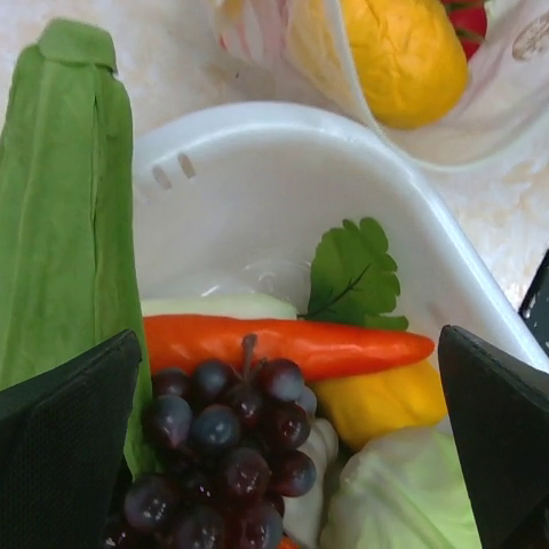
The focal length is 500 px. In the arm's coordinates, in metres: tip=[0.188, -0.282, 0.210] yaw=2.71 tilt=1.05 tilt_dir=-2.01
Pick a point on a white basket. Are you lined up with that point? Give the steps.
White basket: at (254, 172)
Spot straight below the gripper: (288, 349)
Gap right in the picture ≈ -0.017 m
Gap up in the picture ≈ 0.079 m
Picture right, in the arm's axes = (cos(yaw), sin(yaw)) = (cos(2.71), sin(2.71)) = (-0.908, 0.418)
Picture up, in the arm's axes = (-sin(yaw), cos(yaw)) = (-0.418, -0.908)
Move = gap right * picture right + gap up * picture up = -0.017 * (-0.908, 0.418) + 0.079 * (-0.418, -0.908) = (-0.018, -0.079) m
New position = tip + move = (0.188, -0.282) + (-0.018, -0.079) = (0.170, -0.361) m
Length of the move = sqrt((-0.018)^2 + (-0.079)^2) = 0.081 m
Lined up (within 0.02 m)? 0.081 >= 0.02, so no
